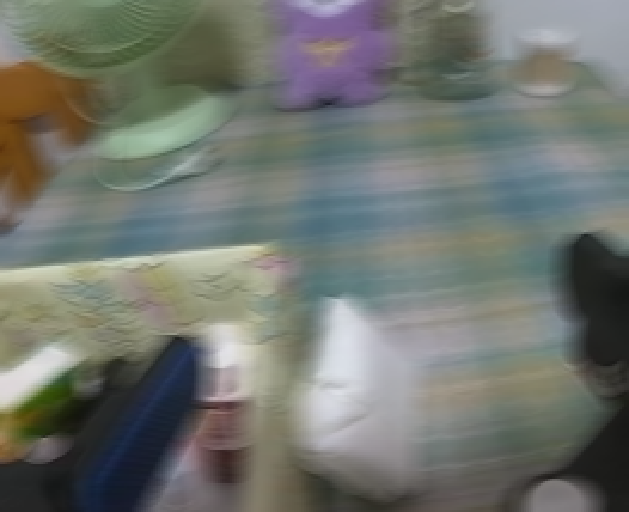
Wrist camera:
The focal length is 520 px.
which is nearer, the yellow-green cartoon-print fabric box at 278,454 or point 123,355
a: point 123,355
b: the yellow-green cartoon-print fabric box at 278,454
b
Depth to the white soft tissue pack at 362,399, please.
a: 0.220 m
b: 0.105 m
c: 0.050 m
a
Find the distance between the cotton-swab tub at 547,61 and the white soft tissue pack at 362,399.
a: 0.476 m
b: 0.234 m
a
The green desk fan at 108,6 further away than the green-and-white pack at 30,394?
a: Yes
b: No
a
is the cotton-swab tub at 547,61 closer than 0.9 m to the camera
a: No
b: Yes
b
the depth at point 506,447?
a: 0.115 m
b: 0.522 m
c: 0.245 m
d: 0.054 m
c
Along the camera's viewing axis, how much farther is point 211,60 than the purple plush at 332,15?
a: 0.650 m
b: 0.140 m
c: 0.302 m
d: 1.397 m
b
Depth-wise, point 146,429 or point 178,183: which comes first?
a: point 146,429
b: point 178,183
a
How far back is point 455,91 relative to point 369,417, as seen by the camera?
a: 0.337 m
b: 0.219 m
a
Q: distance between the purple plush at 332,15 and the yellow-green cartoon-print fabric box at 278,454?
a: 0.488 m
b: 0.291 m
a
